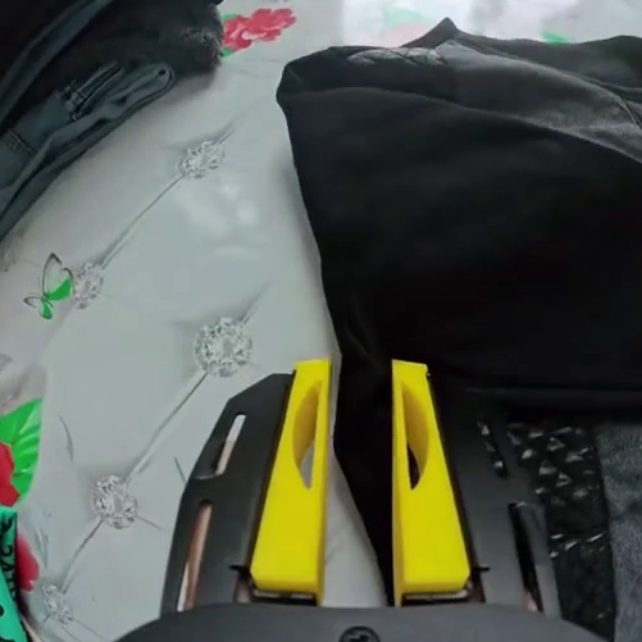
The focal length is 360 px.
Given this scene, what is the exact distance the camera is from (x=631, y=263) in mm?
152

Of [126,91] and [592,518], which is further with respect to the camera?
[126,91]

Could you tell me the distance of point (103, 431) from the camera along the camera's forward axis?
19.4 centimetres

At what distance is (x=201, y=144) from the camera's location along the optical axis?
239mm

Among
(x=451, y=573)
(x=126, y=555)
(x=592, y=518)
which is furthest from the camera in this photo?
(x=126, y=555)

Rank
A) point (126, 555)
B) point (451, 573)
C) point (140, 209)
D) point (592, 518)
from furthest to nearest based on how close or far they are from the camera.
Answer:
point (140, 209) > point (126, 555) > point (592, 518) > point (451, 573)

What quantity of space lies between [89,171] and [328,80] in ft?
0.655

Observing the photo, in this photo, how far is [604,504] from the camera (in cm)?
13.5

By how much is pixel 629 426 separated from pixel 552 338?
6.9cm

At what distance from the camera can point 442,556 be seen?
0.057m

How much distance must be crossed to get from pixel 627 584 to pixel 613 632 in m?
0.033

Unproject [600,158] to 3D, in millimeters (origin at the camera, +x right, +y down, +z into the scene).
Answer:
(156, -100, 158)

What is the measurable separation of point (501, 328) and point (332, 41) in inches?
10.56

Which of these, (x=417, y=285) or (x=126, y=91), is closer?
(x=417, y=285)

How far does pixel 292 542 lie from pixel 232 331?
0.147m

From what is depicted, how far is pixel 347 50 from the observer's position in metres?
0.199

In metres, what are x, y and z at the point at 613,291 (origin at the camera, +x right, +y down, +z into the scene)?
(0.153, -0.020, 0.151)

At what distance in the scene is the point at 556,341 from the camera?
0.153 m

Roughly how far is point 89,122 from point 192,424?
0.863ft

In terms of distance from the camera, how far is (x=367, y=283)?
18.4 cm

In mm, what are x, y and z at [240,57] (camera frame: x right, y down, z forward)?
(-74, -226, 264)

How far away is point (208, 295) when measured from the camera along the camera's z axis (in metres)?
0.206
